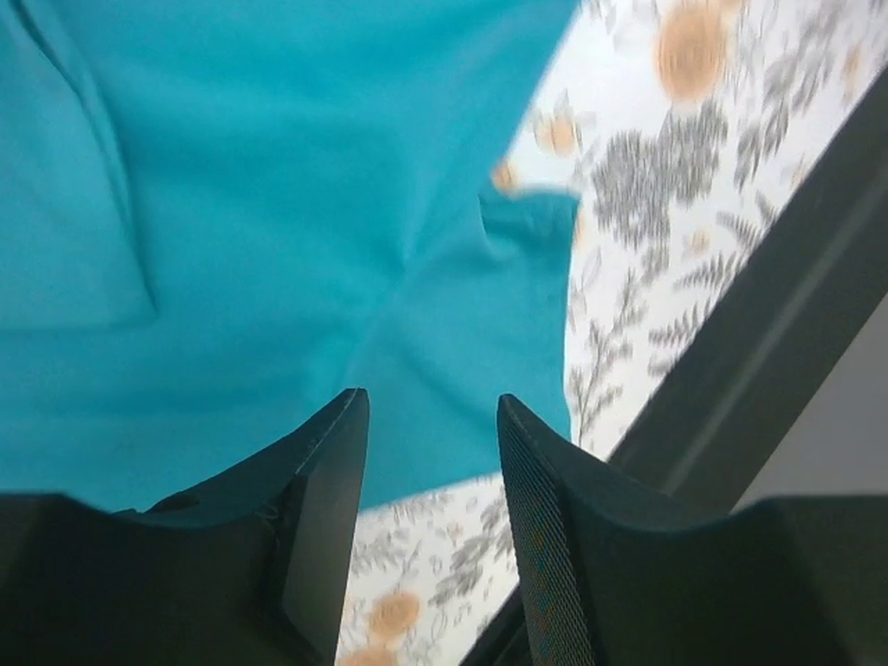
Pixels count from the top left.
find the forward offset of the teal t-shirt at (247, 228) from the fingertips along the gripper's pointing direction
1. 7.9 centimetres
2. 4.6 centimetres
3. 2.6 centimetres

1

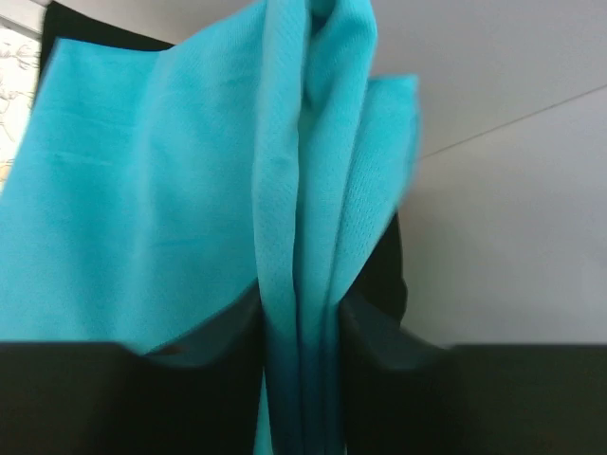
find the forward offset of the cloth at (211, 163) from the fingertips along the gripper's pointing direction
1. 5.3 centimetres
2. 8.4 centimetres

1

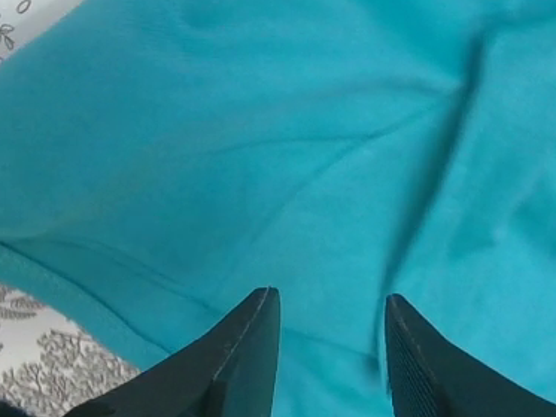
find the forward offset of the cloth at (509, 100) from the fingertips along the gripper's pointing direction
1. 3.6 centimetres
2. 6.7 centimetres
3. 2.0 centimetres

2

